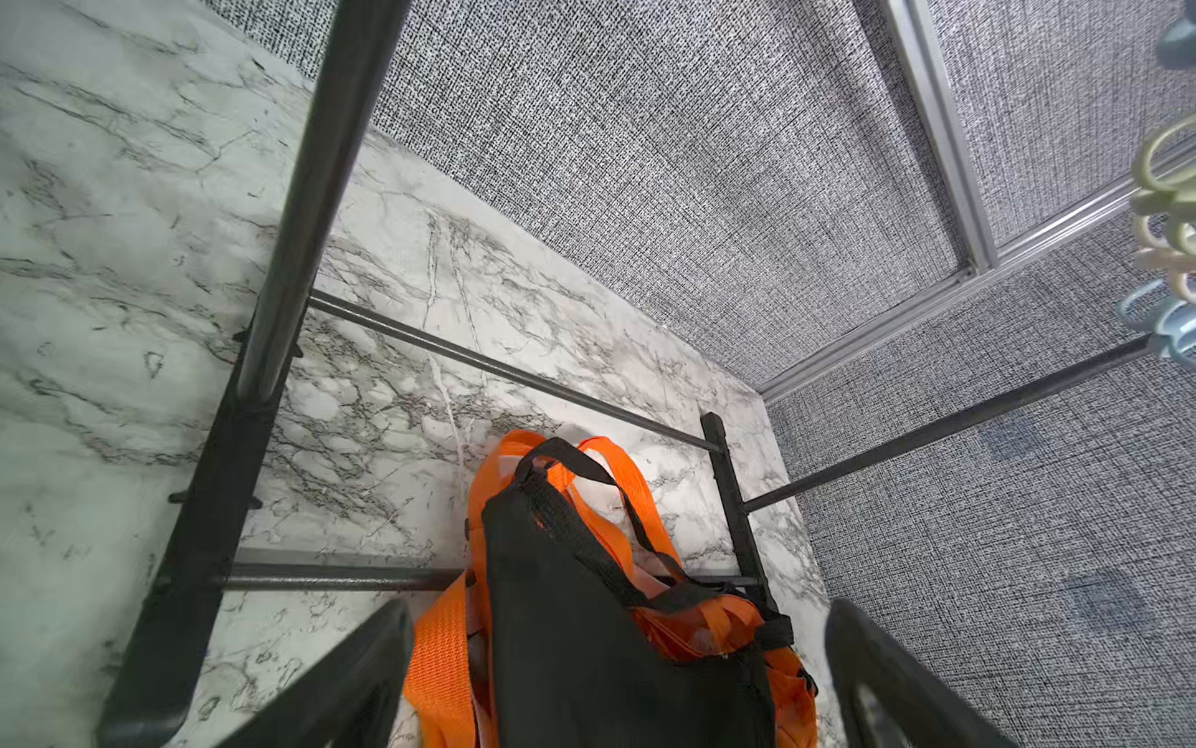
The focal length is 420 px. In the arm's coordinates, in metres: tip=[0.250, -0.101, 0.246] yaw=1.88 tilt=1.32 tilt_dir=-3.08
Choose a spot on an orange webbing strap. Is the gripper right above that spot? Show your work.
Orange webbing strap: pixel (438, 692)
Where the gripper would land: (303, 716)
Error right in the image ≈ 0.049 m
Error up in the image ≈ 0.009 m
Image right, in the arm's axes = (cos(yaw), sin(yaw)) = (cos(1.88), sin(1.88)) = (-0.304, 0.953)
Image up, in the arm's axes = (-sin(yaw), cos(yaw)) = (-0.953, -0.304)
Move = error right × image right + error up × image up = 0.049 × (-0.304, 0.953) + 0.009 × (-0.953, -0.304) = (-0.023, 0.044) m
Goal = tip + move = (0.250, -0.101) + (-0.023, 0.044) = (0.227, -0.057) m
Distance to move = √((-0.023)² + 0.044²) = 0.050 m
Lined up (within 0.02 m)? 0.050 ≥ 0.02, so no
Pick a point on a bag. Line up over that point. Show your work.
Bag: pixel (620, 658)
Where the gripper would land: (303, 716)
Error right in the image ≈ 0.149 m
Error up in the image ≈ 0.032 m
Image right, in the arm's axes = (cos(yaw), sin(yaw)) = (cos(1.88), sin(1.88)) = (-0.304, 0.953)
Image up, in the arm's axes = (-sin(yaw), cos(yaw)) = (-0.953, -0.304)
Move = error right × image right + error up × image up = 0.149 × (-0.304, 0.953) + 0.032 × (-0.953, -0.304) = (-0.076, 0.132) m
Goal = tip + move = (0.250, -0.101) + (-0.076, 0.132) = (0.174, 0.031) m
Distance to move = √((-0.076)² + 0.132²) = 0.152 m
Already lined up (within 0.02 m)? 0.152 ≥ 0.02, so no
